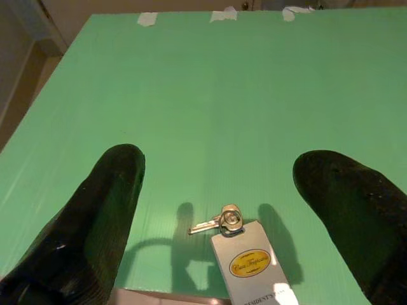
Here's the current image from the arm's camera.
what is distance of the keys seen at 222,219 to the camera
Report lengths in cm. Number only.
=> 22.8
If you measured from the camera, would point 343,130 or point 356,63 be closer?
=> point 343,130
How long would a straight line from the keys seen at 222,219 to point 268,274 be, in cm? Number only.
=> 5.7
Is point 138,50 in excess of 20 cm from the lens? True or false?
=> True
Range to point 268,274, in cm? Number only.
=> 19.8
